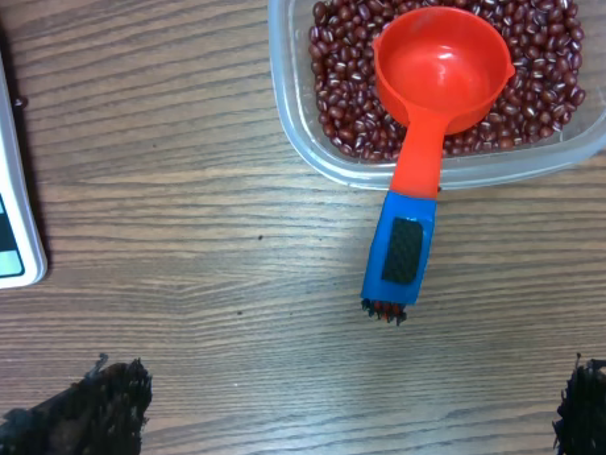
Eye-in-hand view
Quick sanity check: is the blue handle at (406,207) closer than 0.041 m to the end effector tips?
no

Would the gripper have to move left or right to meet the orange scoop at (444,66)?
right

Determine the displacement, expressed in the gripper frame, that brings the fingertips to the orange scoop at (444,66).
0.043 m to the right, then 0.056 m up, then 0.170 m forward

